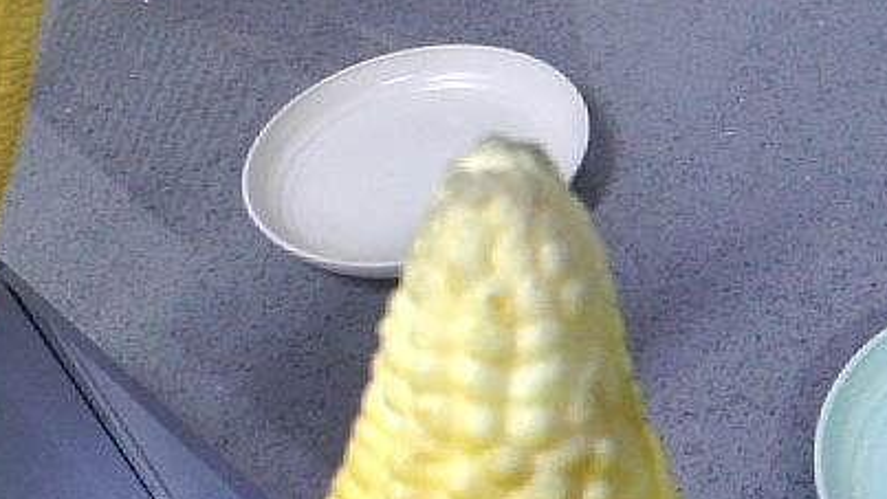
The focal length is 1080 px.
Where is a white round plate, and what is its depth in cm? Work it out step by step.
Pixel: (346, 168)
Edges: (262, 228), (557, 70)
Span in pixels = √((557 − 262)² + (228 − 70)²) = 335 px
Real span ≈ 19.9 cm
Depth = focal length × real span ÷ span in pixels = 1080 × 19.9 ÷ 335 = 64.2 cm
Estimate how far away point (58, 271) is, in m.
0.651
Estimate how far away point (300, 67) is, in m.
0.755
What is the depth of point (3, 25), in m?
0.254
